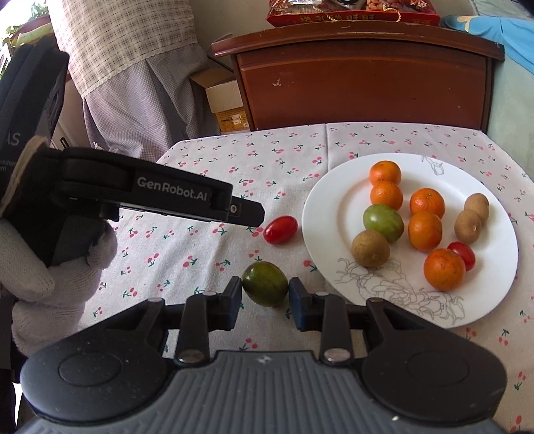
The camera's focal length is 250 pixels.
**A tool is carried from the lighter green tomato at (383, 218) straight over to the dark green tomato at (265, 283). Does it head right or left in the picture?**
Left.

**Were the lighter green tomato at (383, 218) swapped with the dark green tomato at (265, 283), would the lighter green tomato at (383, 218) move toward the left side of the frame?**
Yes.

